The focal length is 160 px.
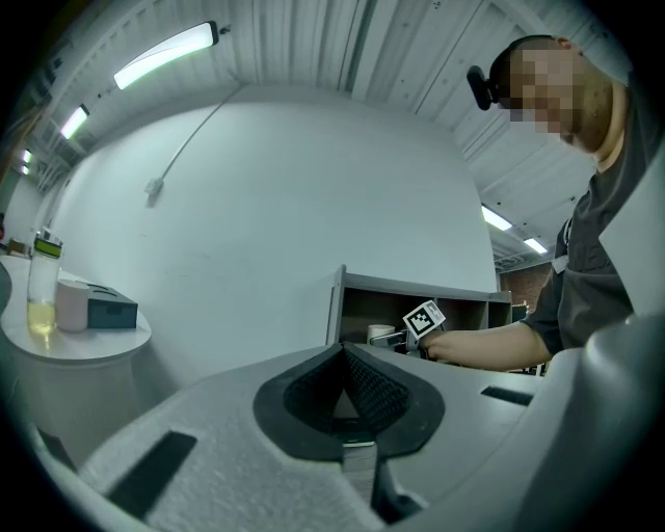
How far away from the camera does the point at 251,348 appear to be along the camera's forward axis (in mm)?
459

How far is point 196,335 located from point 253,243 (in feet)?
1.31

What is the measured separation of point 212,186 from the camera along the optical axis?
0.55 m

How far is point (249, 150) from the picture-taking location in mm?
620

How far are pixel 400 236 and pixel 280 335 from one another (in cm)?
60.9

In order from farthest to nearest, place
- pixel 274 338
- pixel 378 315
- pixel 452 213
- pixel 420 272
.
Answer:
1. pixel 452 213
2. pixel 420 272
3. pixel 378 315
4. pixel 274 338

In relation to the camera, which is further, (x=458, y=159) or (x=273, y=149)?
(x=458, y=159)

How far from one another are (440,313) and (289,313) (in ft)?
1.48

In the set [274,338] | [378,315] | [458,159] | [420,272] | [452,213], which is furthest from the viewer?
[458,159]

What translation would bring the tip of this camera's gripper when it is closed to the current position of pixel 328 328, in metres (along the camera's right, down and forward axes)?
(-0.029, 0.145, 0.365)

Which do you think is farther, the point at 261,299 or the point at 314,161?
the point at 314,161

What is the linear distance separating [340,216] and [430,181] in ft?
2.06

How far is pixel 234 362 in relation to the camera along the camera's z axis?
436 mm

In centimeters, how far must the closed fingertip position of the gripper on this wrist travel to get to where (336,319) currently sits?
30.2

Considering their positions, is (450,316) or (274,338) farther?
(450,316)

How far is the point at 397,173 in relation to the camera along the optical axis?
728 millimetres

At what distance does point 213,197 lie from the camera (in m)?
0.54

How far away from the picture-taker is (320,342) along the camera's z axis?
502 mm

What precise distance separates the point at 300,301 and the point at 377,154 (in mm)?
840

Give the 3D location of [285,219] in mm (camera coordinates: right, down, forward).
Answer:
(-192, -178, 572)

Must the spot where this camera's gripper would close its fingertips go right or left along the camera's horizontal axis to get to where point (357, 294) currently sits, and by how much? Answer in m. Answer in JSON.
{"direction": "right", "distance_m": 0.070}

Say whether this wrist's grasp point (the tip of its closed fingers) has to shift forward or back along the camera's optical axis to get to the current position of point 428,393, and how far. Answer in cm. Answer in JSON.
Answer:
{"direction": "back", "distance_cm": 6.3}

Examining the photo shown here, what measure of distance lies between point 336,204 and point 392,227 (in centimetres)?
25.8

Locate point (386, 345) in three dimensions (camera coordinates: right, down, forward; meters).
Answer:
(0.137, 0.216, 0.390)

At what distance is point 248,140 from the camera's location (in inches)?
24.90

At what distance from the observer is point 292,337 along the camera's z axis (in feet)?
1.61

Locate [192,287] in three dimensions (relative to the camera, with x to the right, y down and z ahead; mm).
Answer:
(-527, 78, 461)
